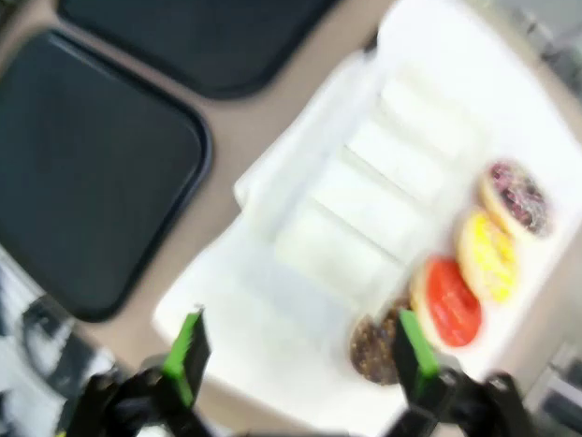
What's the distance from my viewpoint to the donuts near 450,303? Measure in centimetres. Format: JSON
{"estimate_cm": 25.5}

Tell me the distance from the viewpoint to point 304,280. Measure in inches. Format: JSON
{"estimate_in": 11.7}

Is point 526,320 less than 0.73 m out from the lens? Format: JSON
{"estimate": true}

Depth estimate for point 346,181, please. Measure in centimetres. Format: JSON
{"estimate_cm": 27.6}

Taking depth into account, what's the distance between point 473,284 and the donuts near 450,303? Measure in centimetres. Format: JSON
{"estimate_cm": 2.8}

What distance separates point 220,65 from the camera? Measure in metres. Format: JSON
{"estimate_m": 0.312}

